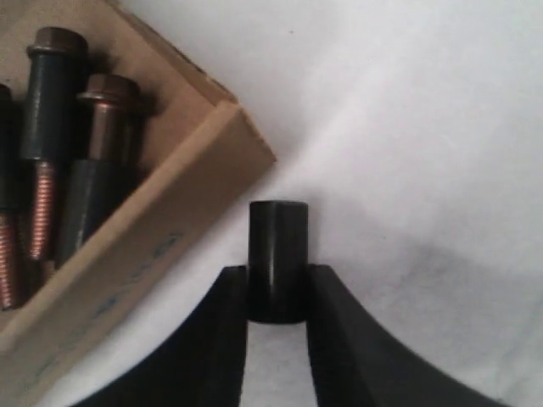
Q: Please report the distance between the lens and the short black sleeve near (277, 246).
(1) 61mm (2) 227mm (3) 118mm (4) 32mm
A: 3
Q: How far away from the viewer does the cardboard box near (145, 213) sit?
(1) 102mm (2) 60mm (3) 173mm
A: 1
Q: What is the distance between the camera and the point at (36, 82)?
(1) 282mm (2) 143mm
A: 2
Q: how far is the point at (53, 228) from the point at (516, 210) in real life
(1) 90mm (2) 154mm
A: 2
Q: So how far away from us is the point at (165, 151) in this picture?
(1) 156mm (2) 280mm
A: 1
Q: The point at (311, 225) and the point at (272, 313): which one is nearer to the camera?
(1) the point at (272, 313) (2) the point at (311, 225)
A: 1
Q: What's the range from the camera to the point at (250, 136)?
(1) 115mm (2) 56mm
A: 1
